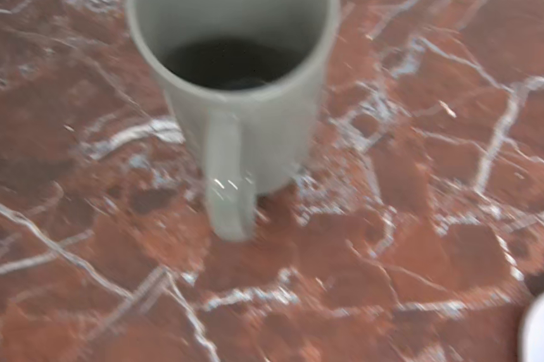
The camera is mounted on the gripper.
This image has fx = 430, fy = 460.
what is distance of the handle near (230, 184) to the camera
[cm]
Roughly 16.8 cm

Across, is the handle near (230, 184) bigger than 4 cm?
Nope

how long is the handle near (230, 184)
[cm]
Roughly 5.2 cm

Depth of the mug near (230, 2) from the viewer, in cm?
Roughly 20.9 cm

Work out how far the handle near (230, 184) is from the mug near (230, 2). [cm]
Roughly 9.8 cm

